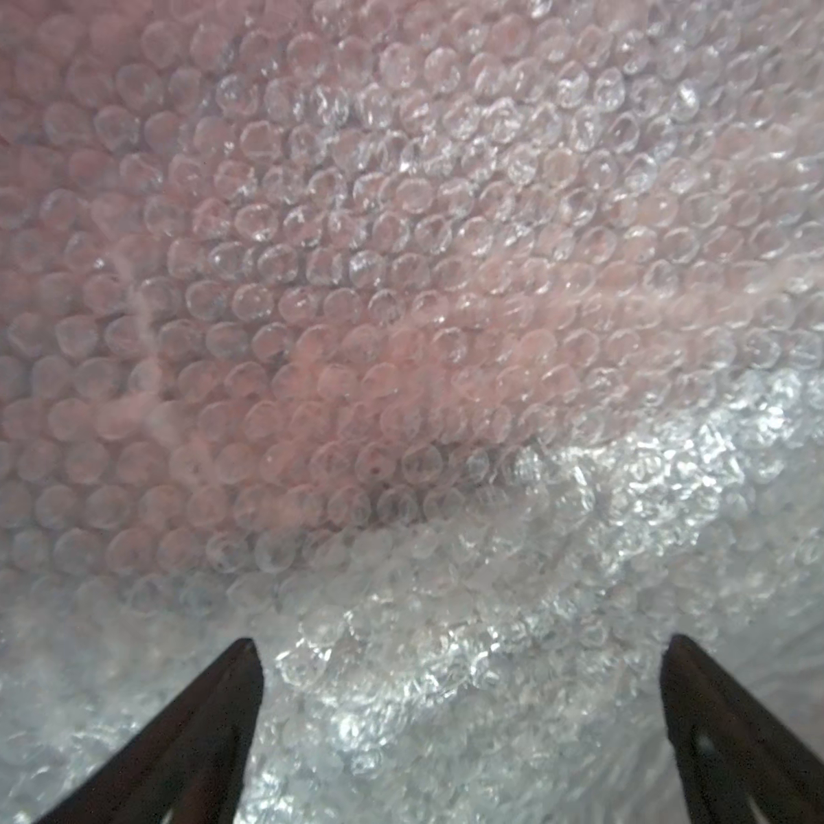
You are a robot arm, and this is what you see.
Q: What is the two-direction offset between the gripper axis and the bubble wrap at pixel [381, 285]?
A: 2.0 centimeters left and 5.9 centimeters up
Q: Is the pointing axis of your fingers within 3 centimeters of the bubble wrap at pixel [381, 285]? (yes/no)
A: no
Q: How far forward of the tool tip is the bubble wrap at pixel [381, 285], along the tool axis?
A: 5.4 centimeters
